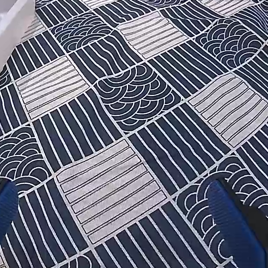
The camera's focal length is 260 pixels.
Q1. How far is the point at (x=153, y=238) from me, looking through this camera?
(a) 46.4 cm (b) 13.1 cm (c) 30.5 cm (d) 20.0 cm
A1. d

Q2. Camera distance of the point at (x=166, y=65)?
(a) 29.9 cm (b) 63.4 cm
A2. a

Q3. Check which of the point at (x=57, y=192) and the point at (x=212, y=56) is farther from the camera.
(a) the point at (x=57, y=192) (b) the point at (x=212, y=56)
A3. b

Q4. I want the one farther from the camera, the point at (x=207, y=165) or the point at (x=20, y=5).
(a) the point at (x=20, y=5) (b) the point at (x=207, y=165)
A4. a

